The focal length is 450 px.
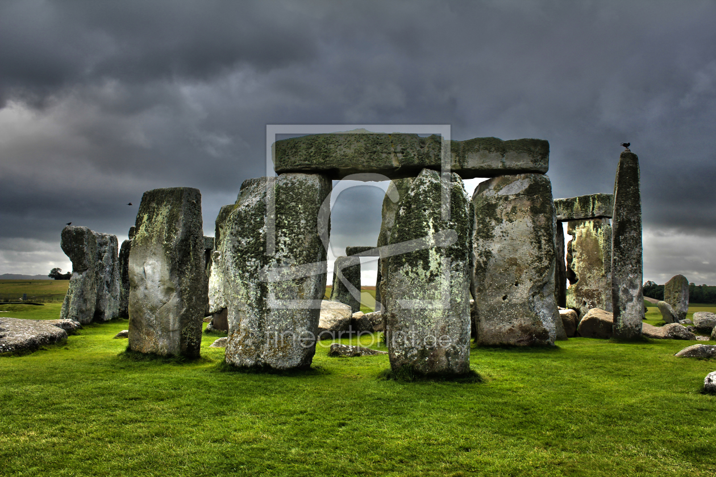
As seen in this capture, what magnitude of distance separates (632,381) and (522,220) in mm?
4361

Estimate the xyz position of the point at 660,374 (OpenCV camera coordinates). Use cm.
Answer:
(414, 186, 619)

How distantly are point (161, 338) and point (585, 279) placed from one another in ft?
43.8

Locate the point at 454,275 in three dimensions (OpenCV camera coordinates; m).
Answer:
(1.24, 0.48, 5.81)

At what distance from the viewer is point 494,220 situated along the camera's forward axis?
9828 mm

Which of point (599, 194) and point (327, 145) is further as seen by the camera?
point (599, 194)

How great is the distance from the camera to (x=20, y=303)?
17.0 meters

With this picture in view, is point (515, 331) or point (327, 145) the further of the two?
point (515, 331)

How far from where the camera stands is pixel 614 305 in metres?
10.3

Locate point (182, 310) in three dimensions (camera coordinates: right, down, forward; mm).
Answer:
(-2790, 1149, 7172)

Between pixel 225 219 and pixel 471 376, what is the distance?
26.6 ft

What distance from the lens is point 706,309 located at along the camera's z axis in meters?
21.6

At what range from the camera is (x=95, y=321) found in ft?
44.4

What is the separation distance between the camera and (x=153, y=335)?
7152 mm

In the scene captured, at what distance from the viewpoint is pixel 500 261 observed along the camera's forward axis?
961 cm

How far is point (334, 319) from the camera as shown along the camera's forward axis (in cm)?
1052

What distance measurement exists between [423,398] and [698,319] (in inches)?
478

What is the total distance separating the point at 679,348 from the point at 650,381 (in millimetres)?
3884

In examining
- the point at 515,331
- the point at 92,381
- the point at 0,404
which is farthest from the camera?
the point at 515,331

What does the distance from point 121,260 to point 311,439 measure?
557 inches

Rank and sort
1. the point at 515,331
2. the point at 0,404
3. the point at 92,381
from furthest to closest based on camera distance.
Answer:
the point at 515,331 > the point at 92,381 > the point at 0,404

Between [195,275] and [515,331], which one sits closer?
[195,275]

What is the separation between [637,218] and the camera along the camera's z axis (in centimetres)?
1012
